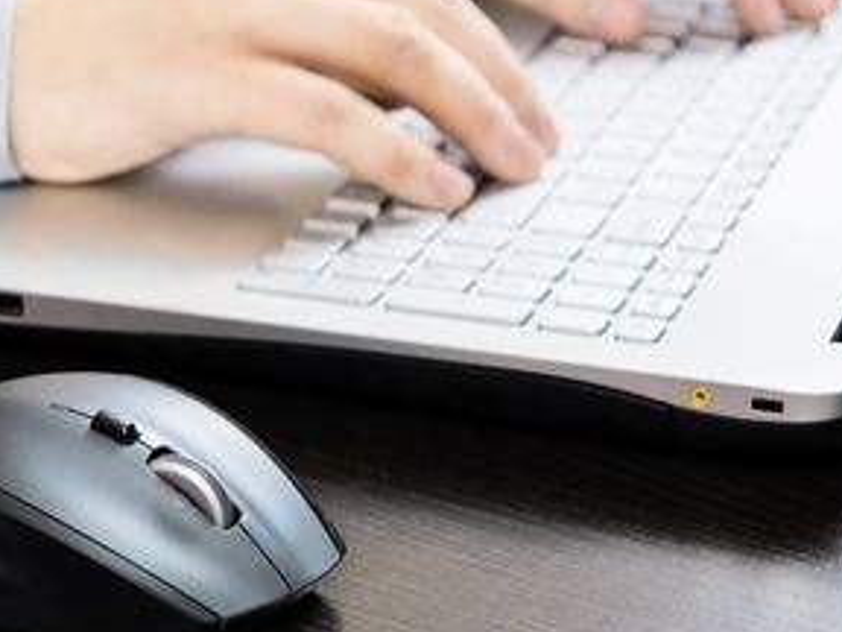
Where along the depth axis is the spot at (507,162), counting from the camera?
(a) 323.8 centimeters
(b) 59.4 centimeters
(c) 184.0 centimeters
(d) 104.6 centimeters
(d)
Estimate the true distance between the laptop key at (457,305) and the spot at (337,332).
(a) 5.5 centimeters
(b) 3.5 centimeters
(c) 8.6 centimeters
(b)
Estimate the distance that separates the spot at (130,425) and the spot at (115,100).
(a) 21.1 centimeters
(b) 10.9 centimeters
(a)
